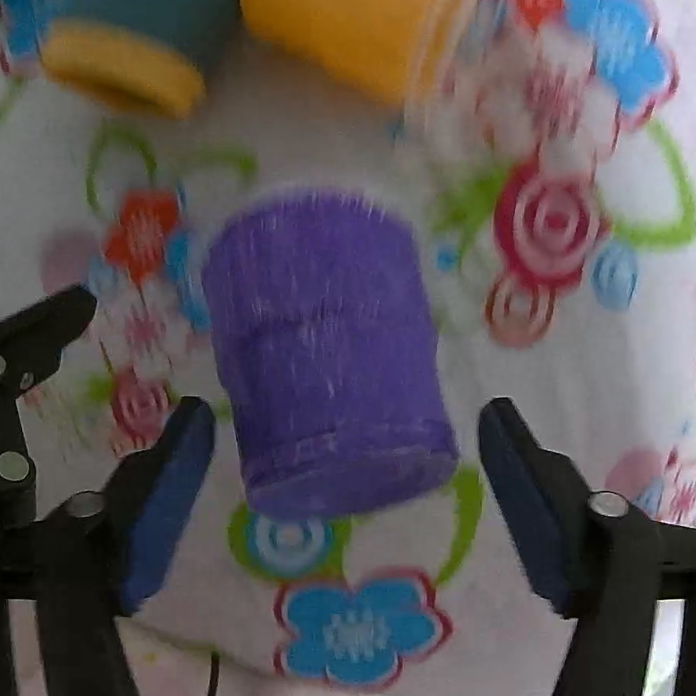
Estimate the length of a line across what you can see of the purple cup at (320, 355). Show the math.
Actual span ≈ 5.6 cm
Edge pixels: (221, 378), (435, 329)
Span in pixels = √((435 − 221)² + (378 − 329)²) = 220 px
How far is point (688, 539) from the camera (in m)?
0.07
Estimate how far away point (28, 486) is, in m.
0.07
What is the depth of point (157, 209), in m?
0.19
